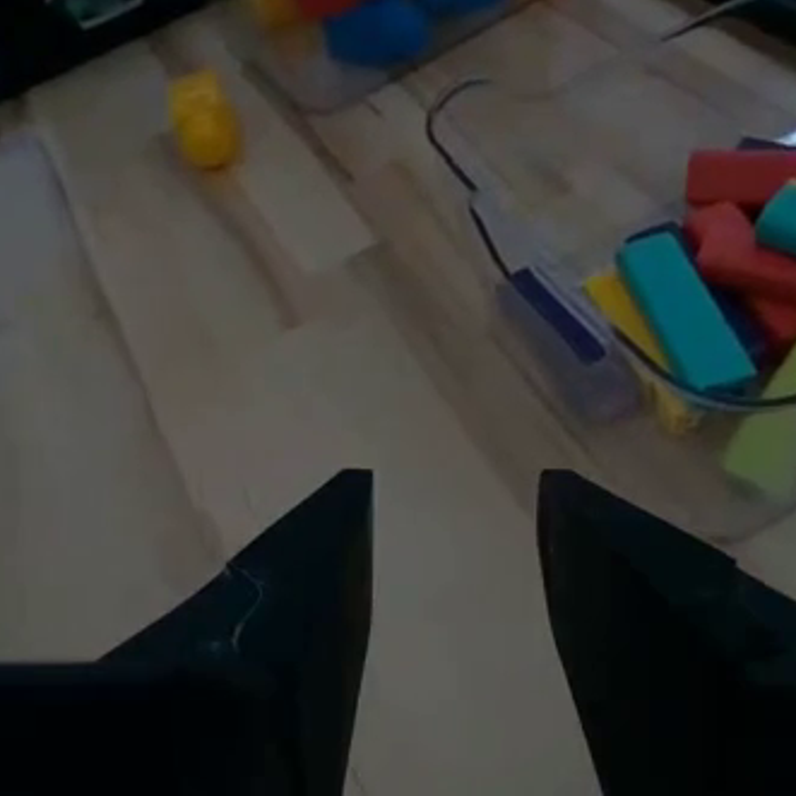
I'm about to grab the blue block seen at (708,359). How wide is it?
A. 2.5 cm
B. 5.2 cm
A
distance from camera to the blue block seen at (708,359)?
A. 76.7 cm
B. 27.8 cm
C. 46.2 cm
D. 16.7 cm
B
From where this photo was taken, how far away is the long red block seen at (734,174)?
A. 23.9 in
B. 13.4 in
B
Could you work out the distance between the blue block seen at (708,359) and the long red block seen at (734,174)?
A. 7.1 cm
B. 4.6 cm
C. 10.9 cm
C
